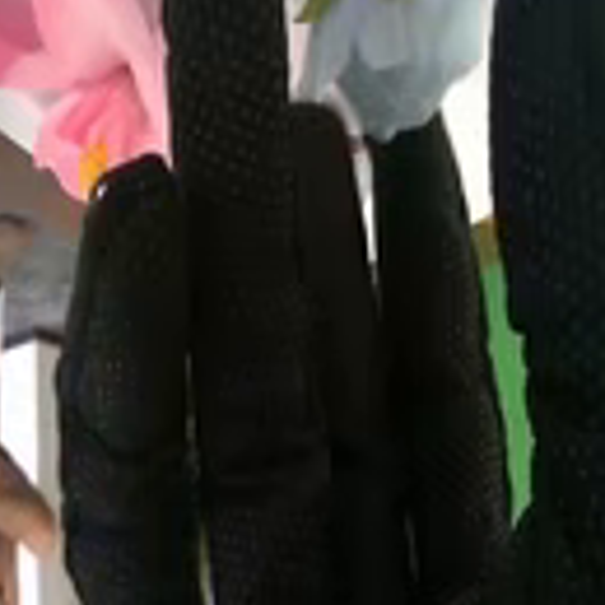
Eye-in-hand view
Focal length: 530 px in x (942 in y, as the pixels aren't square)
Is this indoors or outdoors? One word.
Indoors
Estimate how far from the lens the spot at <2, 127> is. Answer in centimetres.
18 centimeters
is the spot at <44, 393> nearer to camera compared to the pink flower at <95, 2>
no
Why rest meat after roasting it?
Resting lets the juices settle, so less is lost when the meat is cut.
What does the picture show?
Black, mesh-textured fingers fill much of a blurry close-up, with a pink flower and a pale greyish-blue one at the top.
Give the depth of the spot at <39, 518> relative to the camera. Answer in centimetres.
215 centimeters
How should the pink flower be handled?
Hold it gently so that its petals aren't crushed or bent.
